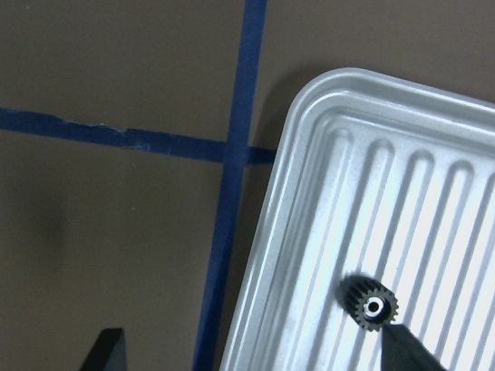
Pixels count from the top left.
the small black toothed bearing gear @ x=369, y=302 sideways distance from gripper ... right: 5.7cm
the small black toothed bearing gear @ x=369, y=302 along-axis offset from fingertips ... 3.5cm
